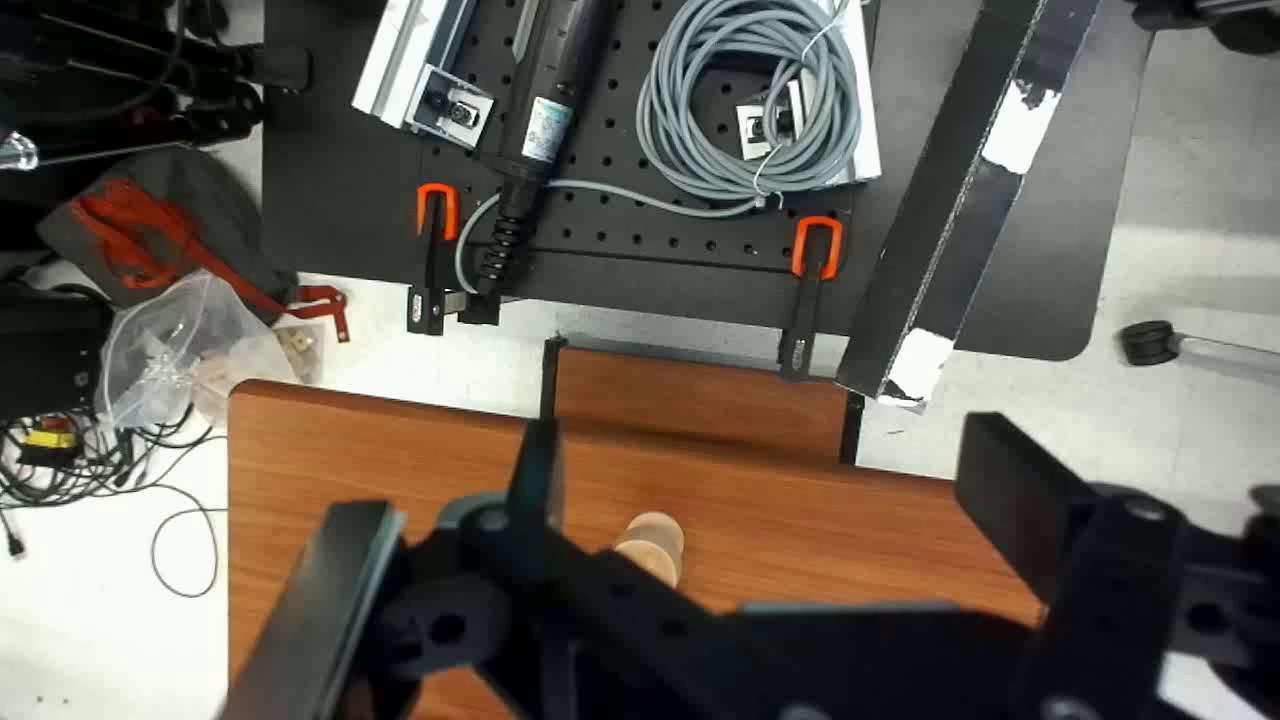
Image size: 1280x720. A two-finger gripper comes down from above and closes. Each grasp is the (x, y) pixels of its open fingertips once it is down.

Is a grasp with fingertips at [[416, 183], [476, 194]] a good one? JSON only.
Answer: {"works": false, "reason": "off_balance"}

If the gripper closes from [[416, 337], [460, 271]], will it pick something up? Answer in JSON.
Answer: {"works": false, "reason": "slips"}

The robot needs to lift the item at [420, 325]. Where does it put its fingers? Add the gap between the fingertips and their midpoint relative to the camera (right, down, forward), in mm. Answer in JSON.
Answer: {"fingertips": [[402, 272], [471, 276]], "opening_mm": 56, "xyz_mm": [-149, -64, 540]}

